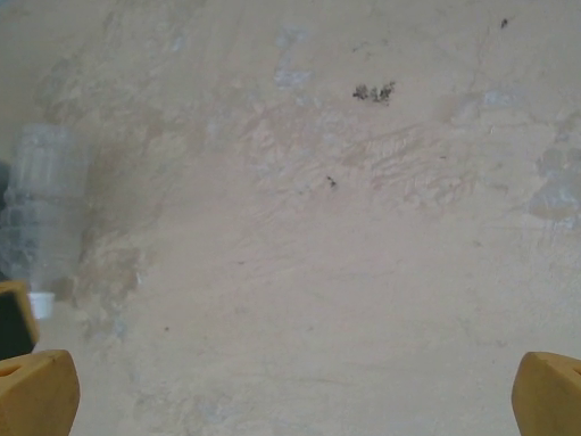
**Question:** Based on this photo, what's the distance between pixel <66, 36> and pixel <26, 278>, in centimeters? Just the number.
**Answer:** 26.5

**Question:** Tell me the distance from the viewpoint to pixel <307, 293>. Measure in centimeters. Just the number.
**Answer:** 32.5

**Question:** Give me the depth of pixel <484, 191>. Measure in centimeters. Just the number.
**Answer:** 29.3

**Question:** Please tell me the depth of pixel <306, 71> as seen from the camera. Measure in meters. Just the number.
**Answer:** 0.359

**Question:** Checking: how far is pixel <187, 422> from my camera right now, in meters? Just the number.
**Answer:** 0.339

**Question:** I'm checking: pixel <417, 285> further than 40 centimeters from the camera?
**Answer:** No

